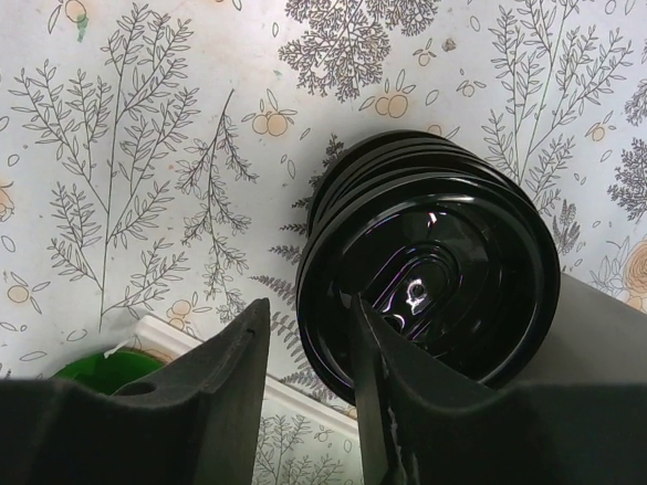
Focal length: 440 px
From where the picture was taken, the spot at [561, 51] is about 223mm away.
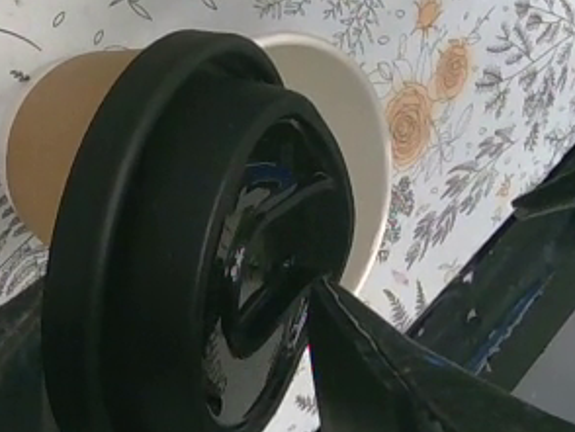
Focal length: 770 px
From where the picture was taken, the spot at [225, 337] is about 131mm away.
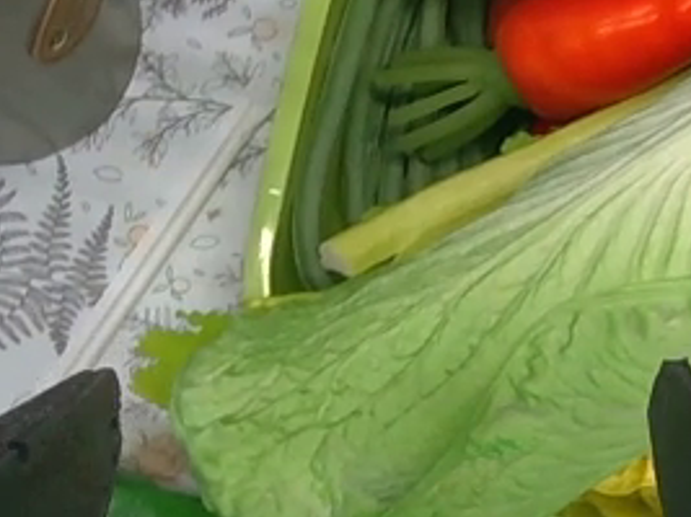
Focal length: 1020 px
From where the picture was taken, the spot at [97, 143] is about 395mm away.
